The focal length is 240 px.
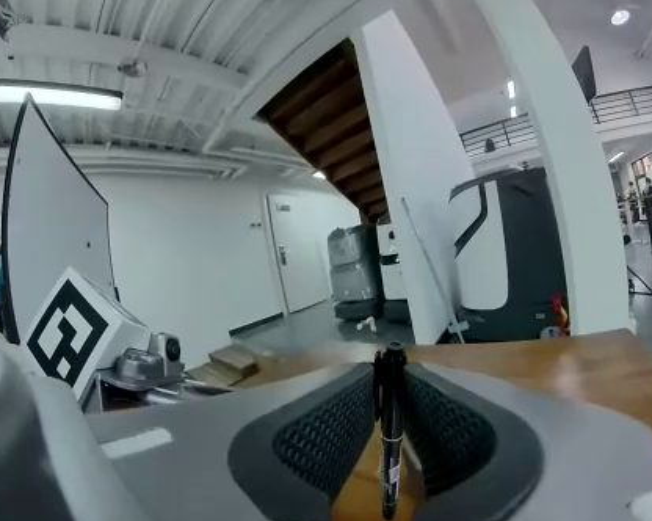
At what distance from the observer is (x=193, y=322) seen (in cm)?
284.1

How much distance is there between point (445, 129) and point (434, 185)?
1365mm

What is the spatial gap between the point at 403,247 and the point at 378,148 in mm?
585

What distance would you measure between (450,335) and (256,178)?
134.58 inches

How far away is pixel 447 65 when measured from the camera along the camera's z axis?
3531 mm

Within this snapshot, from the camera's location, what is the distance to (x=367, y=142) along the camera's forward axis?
2217 millimetres

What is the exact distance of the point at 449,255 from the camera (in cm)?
150.5

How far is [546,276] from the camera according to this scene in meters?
0.860

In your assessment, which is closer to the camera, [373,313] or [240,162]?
[373,313]

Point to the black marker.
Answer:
(387, 441)

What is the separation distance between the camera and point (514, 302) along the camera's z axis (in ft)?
3.285

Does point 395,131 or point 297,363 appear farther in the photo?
point 395,131

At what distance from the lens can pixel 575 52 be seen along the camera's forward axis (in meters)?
1.820

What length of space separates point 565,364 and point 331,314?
2.871 m

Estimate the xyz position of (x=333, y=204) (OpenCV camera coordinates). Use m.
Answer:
(0.114, -1.073, 4.551)

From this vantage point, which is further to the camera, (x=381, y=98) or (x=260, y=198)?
(x=260, y=198)

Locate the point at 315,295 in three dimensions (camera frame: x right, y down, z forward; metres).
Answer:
(-0.180, 0.595, 4.071)

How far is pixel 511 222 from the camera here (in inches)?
38.36
